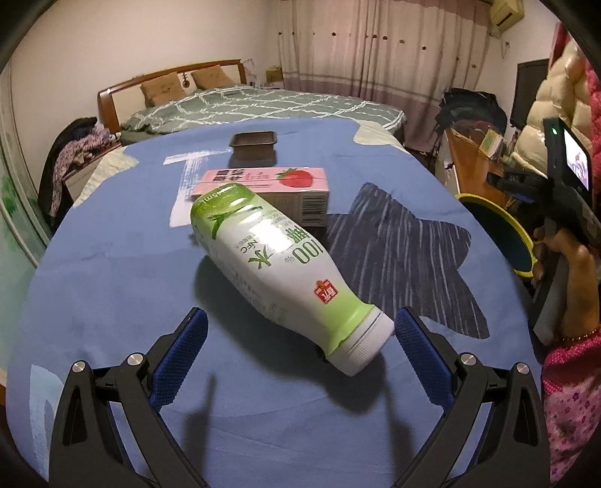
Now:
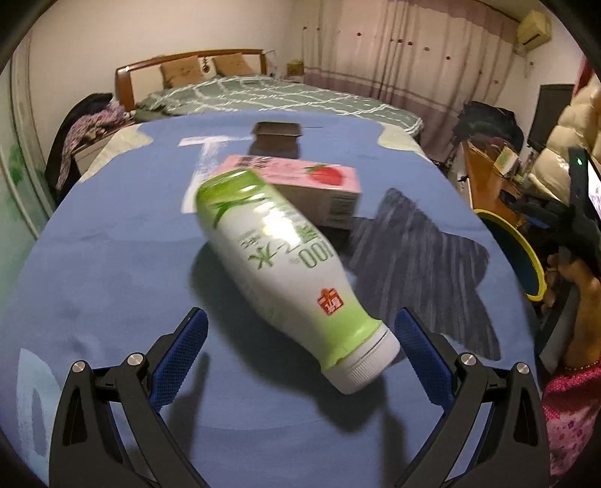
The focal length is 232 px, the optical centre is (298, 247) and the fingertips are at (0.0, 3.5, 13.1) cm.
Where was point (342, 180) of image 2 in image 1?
[312, 181]
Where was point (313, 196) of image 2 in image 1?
[288, 199]
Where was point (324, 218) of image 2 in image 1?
[300, 219]
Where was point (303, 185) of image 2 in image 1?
[276, 190]
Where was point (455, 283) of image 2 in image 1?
[434, 265]
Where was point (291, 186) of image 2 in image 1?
[266, 193]
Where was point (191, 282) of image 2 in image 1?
[195, 290]
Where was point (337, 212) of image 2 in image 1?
[310, 212]
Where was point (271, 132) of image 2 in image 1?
[248, 142]
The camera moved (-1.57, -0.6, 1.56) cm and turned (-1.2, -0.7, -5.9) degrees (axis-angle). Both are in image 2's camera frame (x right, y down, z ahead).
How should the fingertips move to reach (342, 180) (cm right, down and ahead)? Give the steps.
Same point in image 1: (312, 181)
Lens distortion: too large to triangulate
Depth by eye ≈ 19.1 cm
Right of the camera ≈ 3.8 cm
Down from the camera ≈ -5.8 cm
Offset = (right, down, depth) − fingertips = (3.8, -5.8, 19.1) − (0.0, 3.5, 13.1) = (3.8, -9.3, 6.0) cm
Between the fingers? no
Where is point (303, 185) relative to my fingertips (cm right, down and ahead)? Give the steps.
Same point in image 1: (276, 190)
Lens distortion: small
Without the rotation = (276, 190) rotated by (1.2, 0.7, 5.9) degrees = (285, 183)
Shift in x = 285 − 303 = -18 px
Pixels from centre = 285 − 298 = -13 px
Depth = (focal length × move right − pixels from centre × move ahead) / shift = (232 × (-1.57) − (-13) × 1.56) / (-18) = (-364.24 − (-20.28)) / (-18) = -343.96 / (-18) = 19.1 cm
Right of the camera ≈ 0.4 cm
Down from the camera ≈ -5.3 cm
Offset = (right, down, depth) − fingertips = (0.4, -5.3, 19.1) − (0.0, 3.5, 13.1) = (0.4, -8.8, 6.0) cm
Between the fingers? no
